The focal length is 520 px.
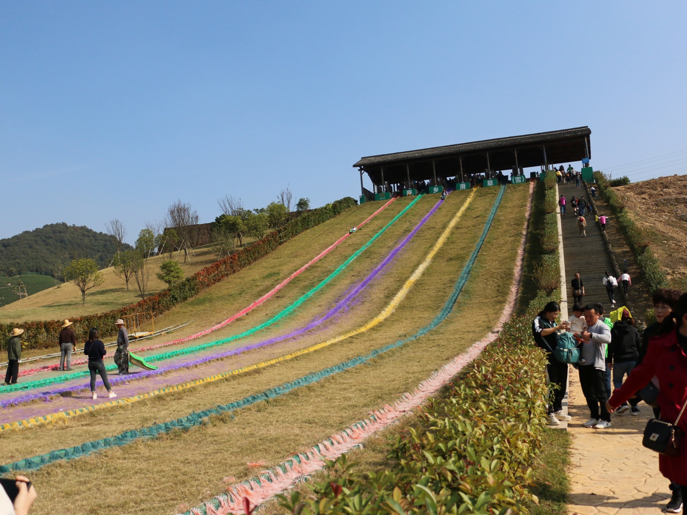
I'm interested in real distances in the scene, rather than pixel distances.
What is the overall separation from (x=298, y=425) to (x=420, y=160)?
134ft

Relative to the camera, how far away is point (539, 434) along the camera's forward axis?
5.78 meters

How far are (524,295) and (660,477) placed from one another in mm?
15254

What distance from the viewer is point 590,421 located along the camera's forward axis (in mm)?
7728

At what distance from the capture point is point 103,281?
4071 centimetres

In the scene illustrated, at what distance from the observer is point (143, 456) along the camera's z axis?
7.03 m

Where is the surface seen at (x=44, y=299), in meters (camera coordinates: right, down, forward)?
(-24.94, 3.54, 42.95)

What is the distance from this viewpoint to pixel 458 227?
108ft

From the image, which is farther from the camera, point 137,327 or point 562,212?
point 562,212

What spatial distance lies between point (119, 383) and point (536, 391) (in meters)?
10.1

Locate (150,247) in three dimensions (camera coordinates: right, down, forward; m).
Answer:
(-15.58, -0.83, 41.88)

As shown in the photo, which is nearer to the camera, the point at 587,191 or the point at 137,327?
the point at 137,327

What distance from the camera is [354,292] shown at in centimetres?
2422

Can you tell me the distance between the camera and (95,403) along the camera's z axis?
10619 mm

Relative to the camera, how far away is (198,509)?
5.14m

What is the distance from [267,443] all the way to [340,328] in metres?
12.1

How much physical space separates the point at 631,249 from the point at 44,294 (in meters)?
45.2

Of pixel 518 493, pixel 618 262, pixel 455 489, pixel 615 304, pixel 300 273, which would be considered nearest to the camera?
pixel 455 489

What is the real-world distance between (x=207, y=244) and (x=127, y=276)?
813 inches

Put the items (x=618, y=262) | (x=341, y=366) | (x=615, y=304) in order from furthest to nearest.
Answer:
(x=618, y=262) → (x=615, y=304) → (x=341, y=366)

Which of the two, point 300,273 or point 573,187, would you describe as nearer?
point 300,273

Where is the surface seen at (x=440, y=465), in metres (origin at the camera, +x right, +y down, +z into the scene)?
(0.63, 1.36, 3.45)

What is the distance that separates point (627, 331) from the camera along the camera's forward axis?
836 cm
